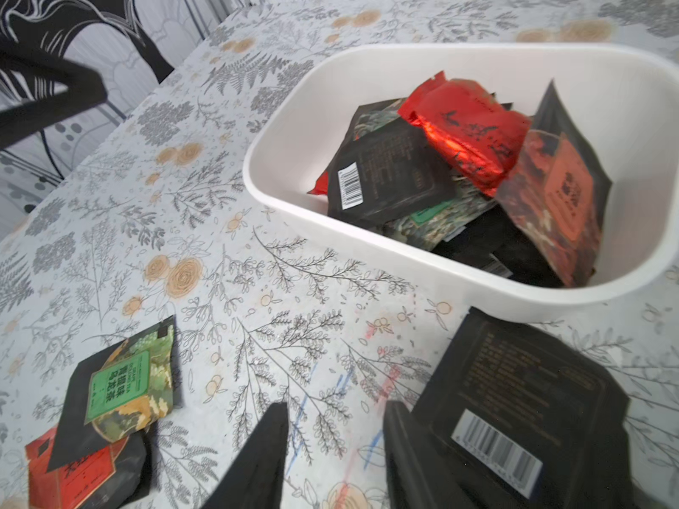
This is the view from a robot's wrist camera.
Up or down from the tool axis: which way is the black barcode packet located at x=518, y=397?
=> down
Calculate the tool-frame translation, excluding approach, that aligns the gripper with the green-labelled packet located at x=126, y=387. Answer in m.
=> left 0.159; down 0.092
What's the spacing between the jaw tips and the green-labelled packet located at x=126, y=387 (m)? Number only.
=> 0.203
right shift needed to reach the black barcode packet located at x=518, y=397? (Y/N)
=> Y
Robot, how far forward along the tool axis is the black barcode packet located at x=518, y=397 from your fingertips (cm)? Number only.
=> 3.9
